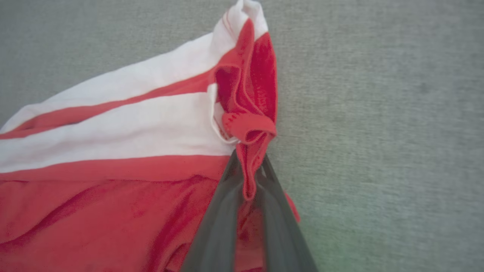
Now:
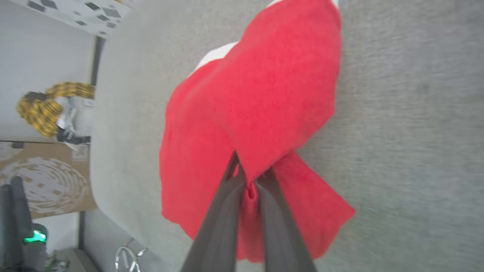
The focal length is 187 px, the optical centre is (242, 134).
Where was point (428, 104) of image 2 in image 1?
[322, 195]
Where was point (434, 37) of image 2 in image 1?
[337, 122]
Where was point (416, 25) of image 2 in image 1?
[322, 103]
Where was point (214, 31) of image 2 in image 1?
[100, 30]
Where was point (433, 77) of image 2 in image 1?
[330, 166]
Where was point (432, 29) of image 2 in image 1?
[336, 113]
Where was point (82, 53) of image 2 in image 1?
out of view
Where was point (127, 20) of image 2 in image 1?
out of view
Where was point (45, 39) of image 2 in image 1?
out of view
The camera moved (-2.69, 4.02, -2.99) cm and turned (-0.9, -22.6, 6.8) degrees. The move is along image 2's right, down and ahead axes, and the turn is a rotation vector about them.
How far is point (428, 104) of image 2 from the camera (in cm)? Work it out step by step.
Same point in image 1: (322, 195)
Lens distortion: too large to triangulate
Depth ≈ 10.3 cm
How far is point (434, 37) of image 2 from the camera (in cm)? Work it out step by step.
Same point in image 1: (337, 122)
Lens distortion: too large to triangulate
Depth ≈ 10.3 cm
